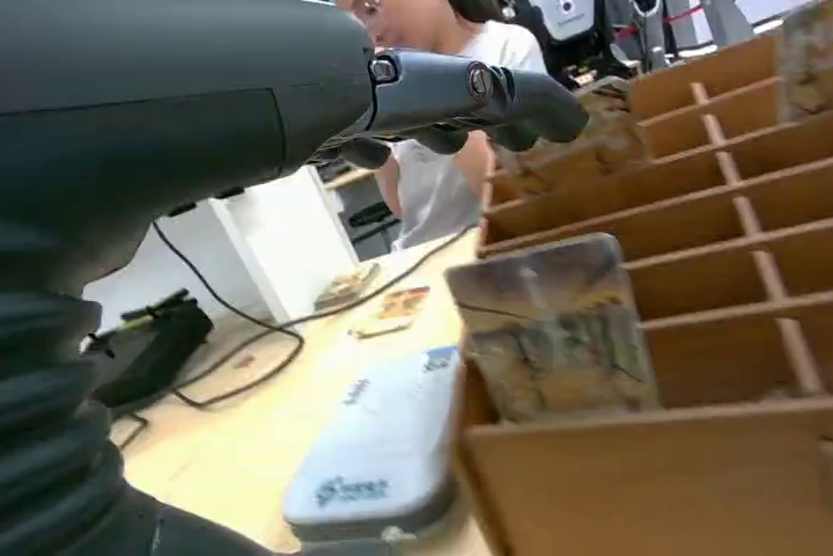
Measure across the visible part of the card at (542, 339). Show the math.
True span ≈ 5.5 cm
Edges: (473, 357), (636, 316)
Apparent span = √((636 - 473)² + (357 - 316)²) = 168 px
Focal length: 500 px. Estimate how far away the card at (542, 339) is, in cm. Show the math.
Distance = focal length · true span / apparent span = 500 · 5.5 / 168 = 16.4 cm
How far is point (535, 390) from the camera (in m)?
0.169
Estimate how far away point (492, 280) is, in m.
0.157
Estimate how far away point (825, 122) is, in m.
0.162
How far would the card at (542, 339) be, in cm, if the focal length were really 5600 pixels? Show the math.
Distance = focal length · true span / apparent span = 5600 · 5.5 / 168 = 183.3 cm
